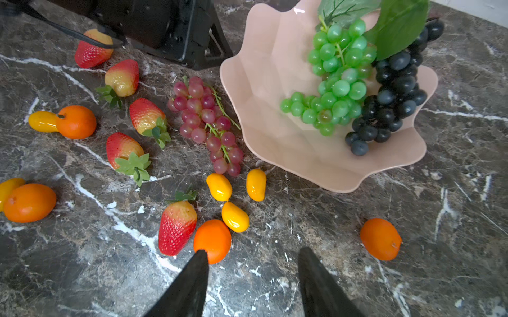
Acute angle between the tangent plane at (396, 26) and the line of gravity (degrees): 10
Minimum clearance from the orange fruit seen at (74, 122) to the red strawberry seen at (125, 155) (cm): 4
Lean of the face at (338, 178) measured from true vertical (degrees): 39
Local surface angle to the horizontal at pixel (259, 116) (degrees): 37
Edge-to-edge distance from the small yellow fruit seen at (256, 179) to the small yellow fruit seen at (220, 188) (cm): 2
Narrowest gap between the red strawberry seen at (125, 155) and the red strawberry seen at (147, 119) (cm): 1
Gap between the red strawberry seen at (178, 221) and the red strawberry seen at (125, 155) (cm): 5
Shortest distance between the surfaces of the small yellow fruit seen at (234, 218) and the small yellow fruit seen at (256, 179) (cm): 2
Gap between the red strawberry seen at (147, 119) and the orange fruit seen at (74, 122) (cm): 5
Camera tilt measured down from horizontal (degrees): 76
